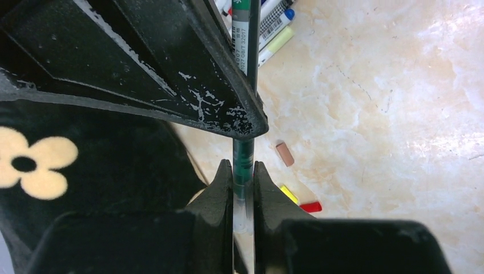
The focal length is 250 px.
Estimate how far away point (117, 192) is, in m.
0.336
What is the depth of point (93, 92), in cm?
8.6
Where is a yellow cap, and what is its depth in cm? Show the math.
Location: (286, 33)
Edge pixels: (270, 50), (291, 29)
Apparent size = sqrt((291 - 270)**2 + (50 - 29)**2) = 30 px
True size ~ 3.1 cm
Distance from the camera = focal length * true size / apparent size = 250 * 3.1 / 30 = 25.8 cm
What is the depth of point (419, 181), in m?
0.255
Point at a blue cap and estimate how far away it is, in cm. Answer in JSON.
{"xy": [289, 12], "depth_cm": 24.7}
